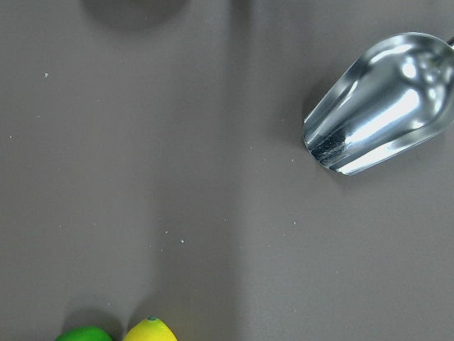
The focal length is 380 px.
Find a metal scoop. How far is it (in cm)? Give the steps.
Pixel: (391, 103)
Opposite edges: (361, 56), (406, 149)
Size in the image = √((406 - 361)² + (149 - 56)²) = 103 px
Actual size ≈ 9.5 cm
Depth = focal length × actual size / size in the image = 380 × 9.5 / 103 = 35.0 cm
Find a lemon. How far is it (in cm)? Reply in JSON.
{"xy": [152, 329], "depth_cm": 36.7}
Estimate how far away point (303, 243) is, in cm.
38.3
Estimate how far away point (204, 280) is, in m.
0.397
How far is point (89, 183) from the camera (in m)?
0.426
